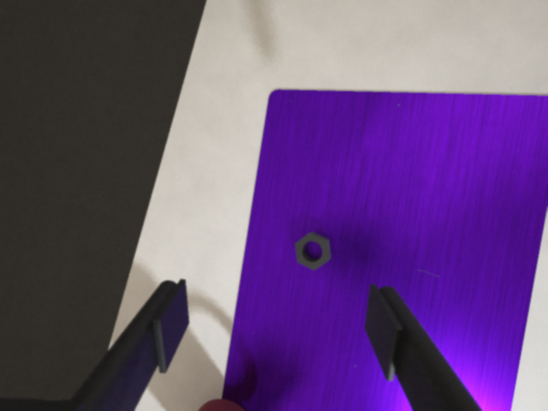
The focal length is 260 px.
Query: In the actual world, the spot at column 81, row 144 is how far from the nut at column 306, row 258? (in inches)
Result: 70.2
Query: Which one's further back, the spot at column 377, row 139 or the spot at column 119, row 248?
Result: spot at column 119, row 248
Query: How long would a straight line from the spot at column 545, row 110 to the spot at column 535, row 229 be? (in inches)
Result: 3.1
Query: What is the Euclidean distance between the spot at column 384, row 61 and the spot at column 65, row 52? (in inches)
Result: 82.2
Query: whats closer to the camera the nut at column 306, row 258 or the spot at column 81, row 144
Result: nut at column 306, row 258
